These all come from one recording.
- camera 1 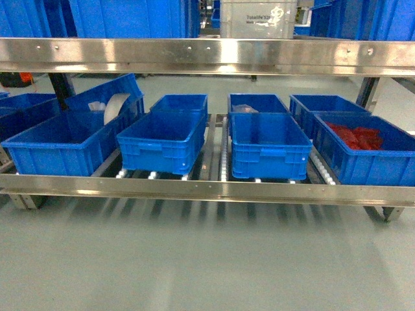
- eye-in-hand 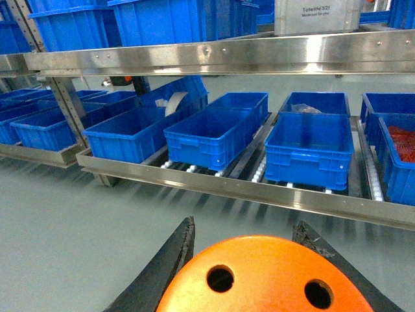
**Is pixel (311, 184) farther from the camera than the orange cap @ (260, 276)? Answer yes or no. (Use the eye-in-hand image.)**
yes

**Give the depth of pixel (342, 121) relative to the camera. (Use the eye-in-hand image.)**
Maybe 1.28 metres.

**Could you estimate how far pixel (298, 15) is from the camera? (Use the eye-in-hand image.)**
Maybe 1.26 metres.

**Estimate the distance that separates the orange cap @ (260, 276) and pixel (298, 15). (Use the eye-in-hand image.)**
Best guess: 1.47 metres.

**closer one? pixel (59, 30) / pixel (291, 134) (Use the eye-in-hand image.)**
Pixel (59, 30) sits closer.

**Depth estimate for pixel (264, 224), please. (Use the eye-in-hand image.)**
Approximately 1.36 metres.

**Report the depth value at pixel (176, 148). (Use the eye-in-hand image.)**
Pixel (176, 148) sits about 1.29 metres away.

